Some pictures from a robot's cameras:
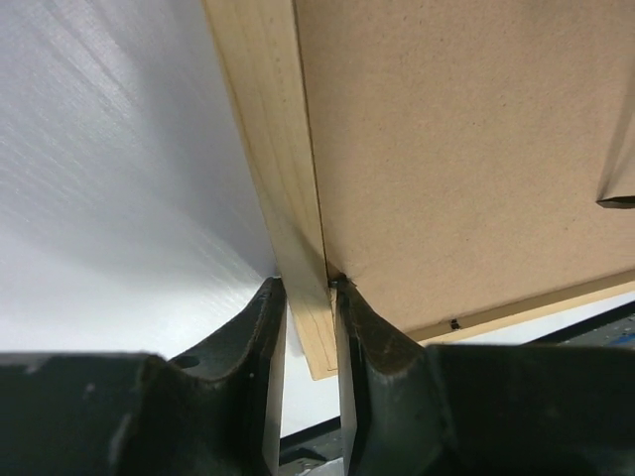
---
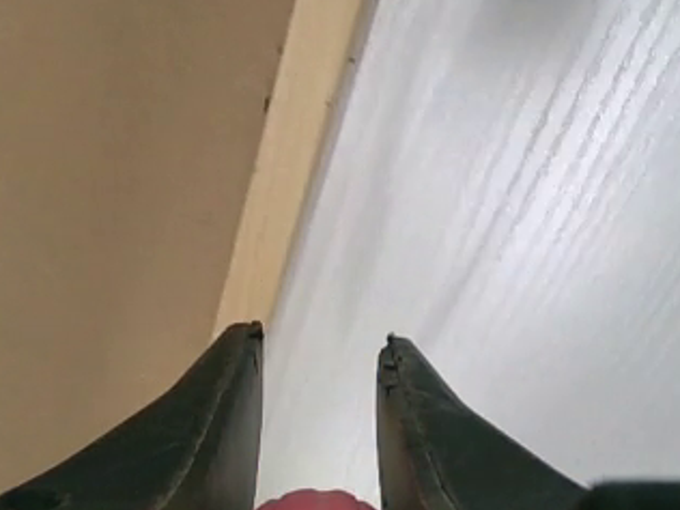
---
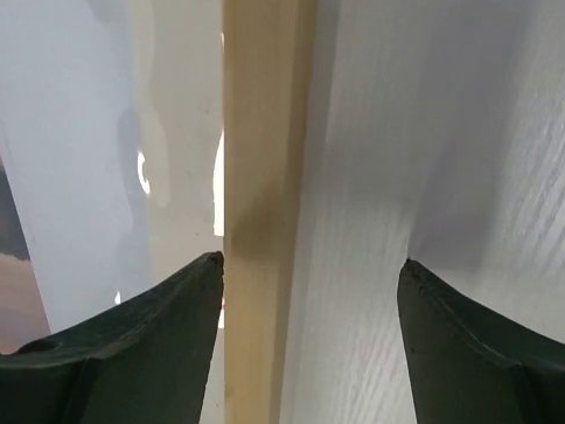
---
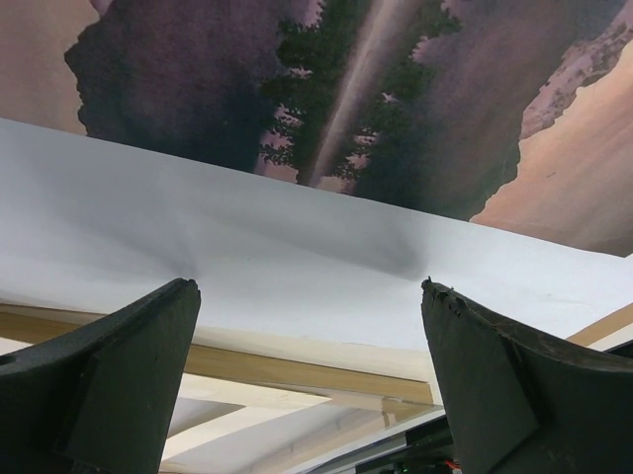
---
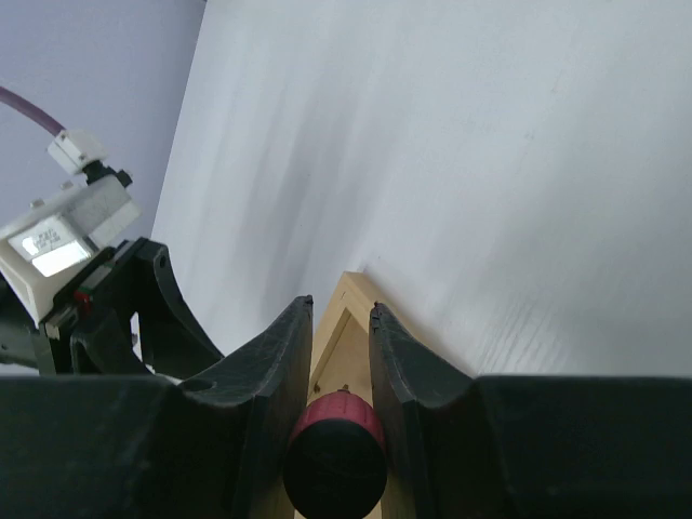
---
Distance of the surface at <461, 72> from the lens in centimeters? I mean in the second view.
21.5 cm

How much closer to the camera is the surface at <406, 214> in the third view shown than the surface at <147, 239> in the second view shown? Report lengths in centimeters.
12.7 cm

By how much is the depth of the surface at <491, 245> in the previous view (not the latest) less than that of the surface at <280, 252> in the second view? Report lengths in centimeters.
11.2 cm

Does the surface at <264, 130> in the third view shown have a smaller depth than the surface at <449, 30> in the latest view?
yes

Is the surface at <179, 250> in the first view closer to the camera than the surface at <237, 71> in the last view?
yes

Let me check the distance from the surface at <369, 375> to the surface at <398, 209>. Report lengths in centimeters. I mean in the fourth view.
15.6 cm

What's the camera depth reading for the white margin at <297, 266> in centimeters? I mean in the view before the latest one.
15.0 cm

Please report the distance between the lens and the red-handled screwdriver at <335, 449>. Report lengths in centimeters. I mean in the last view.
8.5 cm

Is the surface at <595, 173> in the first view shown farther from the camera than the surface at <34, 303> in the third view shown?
no

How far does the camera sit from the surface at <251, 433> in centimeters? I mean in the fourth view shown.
35.2 cm

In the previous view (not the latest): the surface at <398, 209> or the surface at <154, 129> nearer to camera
the surface at <154, 129>

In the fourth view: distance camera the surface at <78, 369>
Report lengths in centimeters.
7.4 cm

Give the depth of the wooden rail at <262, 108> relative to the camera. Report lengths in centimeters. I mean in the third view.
13.5 cm

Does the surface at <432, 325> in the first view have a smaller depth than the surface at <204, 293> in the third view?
no

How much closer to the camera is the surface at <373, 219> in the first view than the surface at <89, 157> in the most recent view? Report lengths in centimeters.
8.2 cm

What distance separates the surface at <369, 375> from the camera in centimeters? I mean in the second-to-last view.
24.9 cm

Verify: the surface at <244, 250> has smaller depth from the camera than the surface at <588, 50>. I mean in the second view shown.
no

